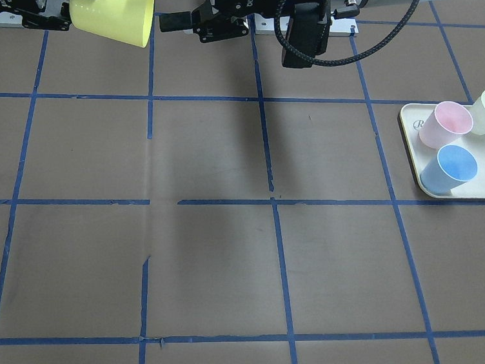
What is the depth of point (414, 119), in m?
0.97
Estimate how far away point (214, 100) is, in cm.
97.6
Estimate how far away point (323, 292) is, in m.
0.79
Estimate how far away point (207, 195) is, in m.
0.86
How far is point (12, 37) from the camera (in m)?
1.04
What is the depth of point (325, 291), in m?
0.79
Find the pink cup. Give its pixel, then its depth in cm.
(447, 120), 92.3 cm
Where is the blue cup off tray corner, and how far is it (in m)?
(453, 166), 0.877 m
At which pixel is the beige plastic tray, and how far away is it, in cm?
(449, 158), 87.5 cm
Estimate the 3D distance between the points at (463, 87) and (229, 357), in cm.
79.0
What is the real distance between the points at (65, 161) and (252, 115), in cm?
39.7
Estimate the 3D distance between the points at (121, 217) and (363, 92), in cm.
59.4
